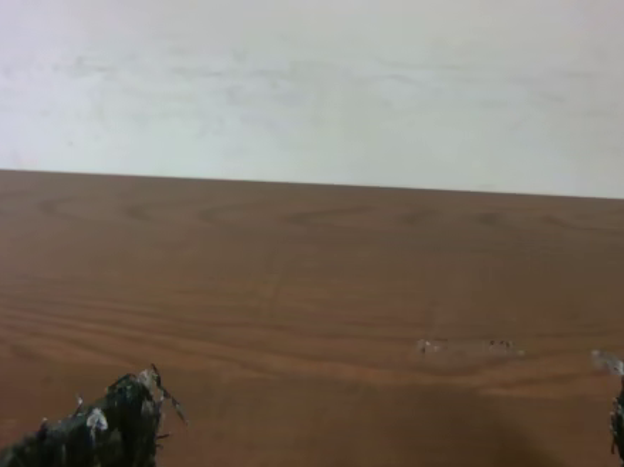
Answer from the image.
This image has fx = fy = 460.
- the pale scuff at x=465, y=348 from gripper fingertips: 27 centimeters.
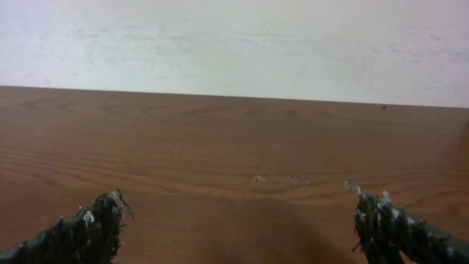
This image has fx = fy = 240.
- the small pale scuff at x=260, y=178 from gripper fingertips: 27 centimeters.
